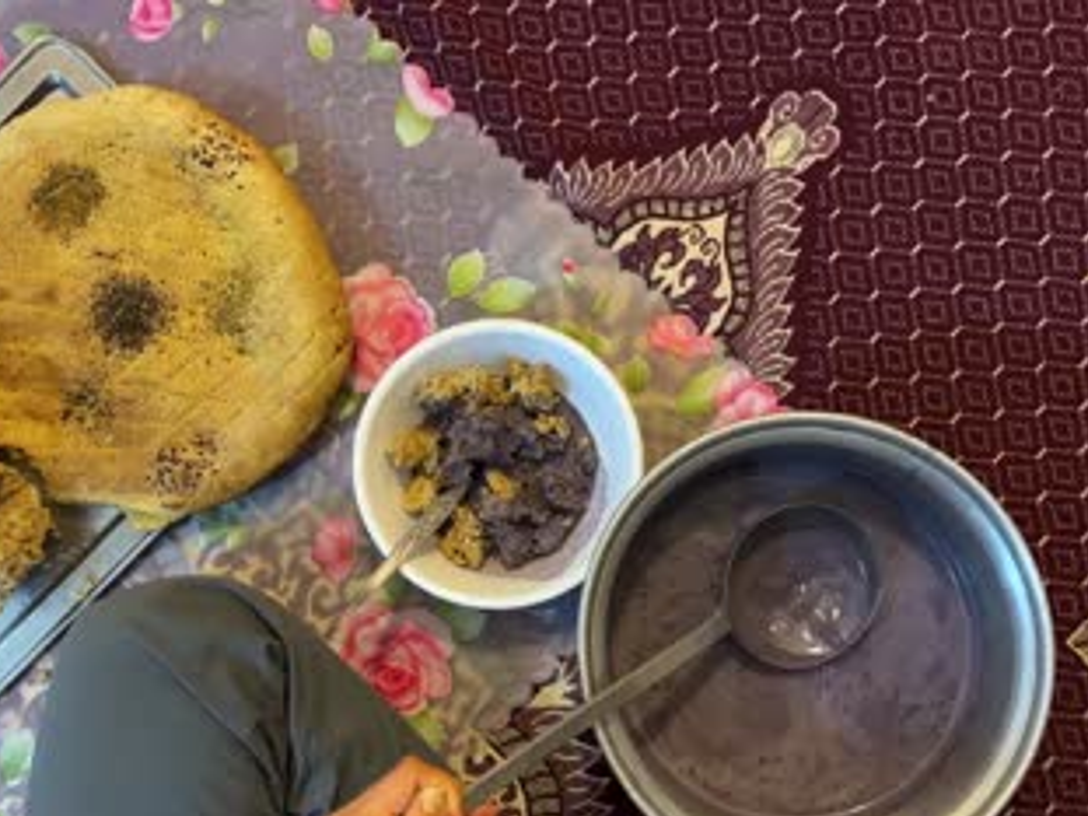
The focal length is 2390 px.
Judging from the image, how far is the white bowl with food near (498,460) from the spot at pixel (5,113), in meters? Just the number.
0.35

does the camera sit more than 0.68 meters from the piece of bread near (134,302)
yes

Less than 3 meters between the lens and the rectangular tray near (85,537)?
yes

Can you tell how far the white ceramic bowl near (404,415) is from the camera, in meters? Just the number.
1.30

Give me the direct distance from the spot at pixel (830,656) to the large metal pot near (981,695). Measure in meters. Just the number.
0.08

